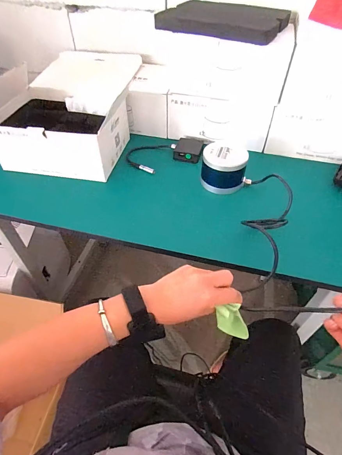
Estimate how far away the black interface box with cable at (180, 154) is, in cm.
72.3
